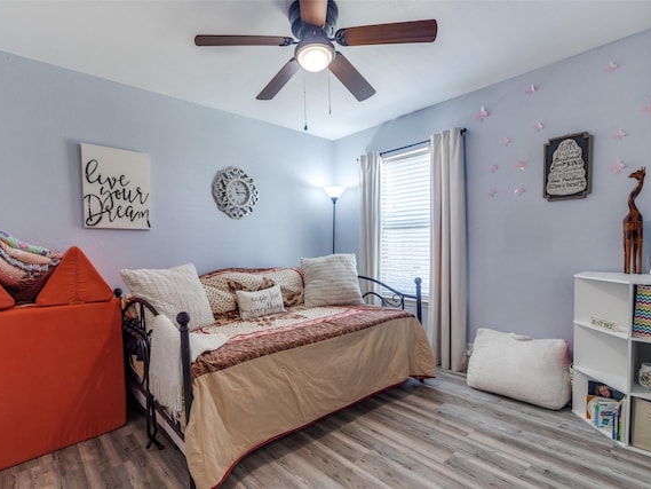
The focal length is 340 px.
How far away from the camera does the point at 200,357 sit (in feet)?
5.33

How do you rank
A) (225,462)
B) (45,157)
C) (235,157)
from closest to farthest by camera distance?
(225,462)
(45,157)
(235,157)

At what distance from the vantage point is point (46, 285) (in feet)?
5.96

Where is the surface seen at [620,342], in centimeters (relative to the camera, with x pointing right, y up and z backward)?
(175, -59, -207)

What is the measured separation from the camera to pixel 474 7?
1825 mm

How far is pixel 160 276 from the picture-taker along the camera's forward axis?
2.20 metres

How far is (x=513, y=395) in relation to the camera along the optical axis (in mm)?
2436

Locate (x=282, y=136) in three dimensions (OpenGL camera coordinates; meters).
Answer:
(-0.46, 1.14, -3.56)

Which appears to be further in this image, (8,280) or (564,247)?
(564,247)

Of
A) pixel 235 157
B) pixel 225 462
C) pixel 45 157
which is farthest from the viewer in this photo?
pixel 235 157

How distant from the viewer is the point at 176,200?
2809mm

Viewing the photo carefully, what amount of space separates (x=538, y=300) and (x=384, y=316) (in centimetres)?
115

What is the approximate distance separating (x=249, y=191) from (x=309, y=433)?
85.0 inches

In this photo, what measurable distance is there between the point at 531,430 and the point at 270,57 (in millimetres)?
2845

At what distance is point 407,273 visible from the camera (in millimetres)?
3430

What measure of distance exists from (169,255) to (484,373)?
104 inches

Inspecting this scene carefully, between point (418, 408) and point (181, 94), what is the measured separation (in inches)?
118

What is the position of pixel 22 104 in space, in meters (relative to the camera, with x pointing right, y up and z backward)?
(-1.96, 0.90, -2.12)

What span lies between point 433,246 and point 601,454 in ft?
5.63

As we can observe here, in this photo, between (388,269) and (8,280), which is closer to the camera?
(8,280)

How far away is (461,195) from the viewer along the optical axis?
2907mm

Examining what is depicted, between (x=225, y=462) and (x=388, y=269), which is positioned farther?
(x=388, y=269)

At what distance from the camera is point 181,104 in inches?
111
